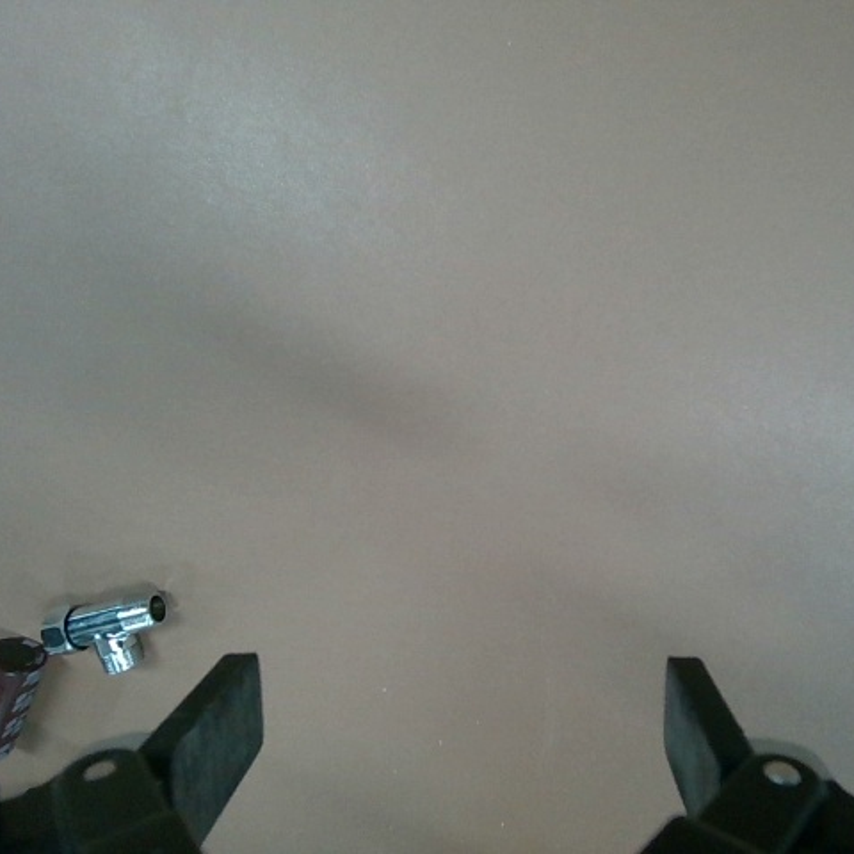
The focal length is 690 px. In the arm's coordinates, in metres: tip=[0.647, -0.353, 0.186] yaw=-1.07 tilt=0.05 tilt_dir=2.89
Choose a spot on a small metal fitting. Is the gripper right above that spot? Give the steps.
Small metal fitting: pixel (111, 627)
Spot straight below the gripper: (499, 510)
Error right in the picture: about -0.201 m
Error up in the picture: about -0.057 m
Picture right, in the arm's axes = (cos(yaw), sin(yaw)) = (cos(-1.07), sin(-1.07)) = (0.480, -0.877)
Picture up, in the arm's axes = (-sin(yaw), cos(yaw)) = (0.877, 0.480)
Move = error right * picture right + error up * picture up = -0.201 * (0.480, -0.877) + (-0.057) * (0.877, 0.480) = (-0.146, 0.149) m
Goal = tip + move = (0.647, -0.353) + (-0.146, 0.149) = (0.501, -0.204) m
Distance to move = sqrt((-0.146)^2 + 0.149^2) = 0.209 m
Lined up (within 0.02 m)? 0.209 >= 0.02, so no
